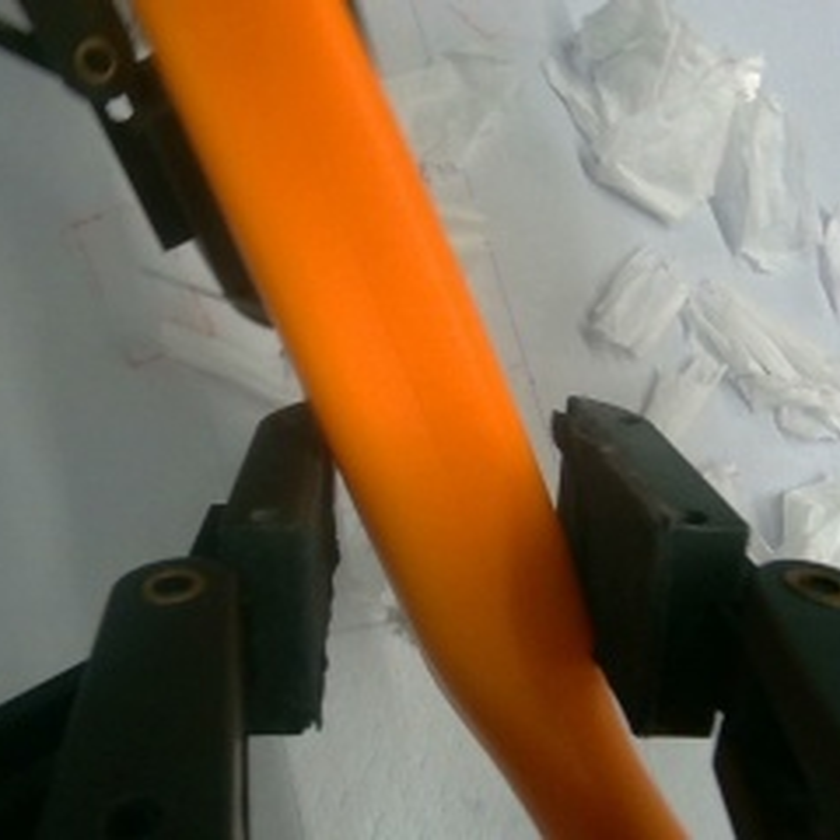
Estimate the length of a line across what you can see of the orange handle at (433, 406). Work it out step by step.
Actual size ≈ 2.0 cm
Edge pixels: (333, 449), (501, 377)
Apparent size = √((501 - 333)² + (449 - 377)²) = 183 px
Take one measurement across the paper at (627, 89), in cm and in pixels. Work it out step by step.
Actual size ≈ 6.1 cm
Edge pixels: (566, 52), (721, 146)
Apparent size = √((721 - 566)² + (146 - 52)²) = 181 px
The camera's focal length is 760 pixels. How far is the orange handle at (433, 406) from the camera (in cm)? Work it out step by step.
Depth = focal length × actual size / apparent size = 760 × 2.0 / 183 = 8.3 cm
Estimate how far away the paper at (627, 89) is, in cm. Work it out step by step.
Depth = focal length × actual size / apparent size = 760 × 6.1 / 181 = 25.6 cm
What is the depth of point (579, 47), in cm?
25.9
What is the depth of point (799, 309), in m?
0.249
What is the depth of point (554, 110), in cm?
24.9
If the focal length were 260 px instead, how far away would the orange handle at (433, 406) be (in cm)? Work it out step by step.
Depth = focal length × actual size / apparent size = 260 × 2.0 / 183 = 2.8 cm
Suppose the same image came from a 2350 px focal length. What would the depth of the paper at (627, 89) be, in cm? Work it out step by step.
Depth = focal length × actual size / apparent size = 2350 × 6.1 / 181 = 79.2 cm
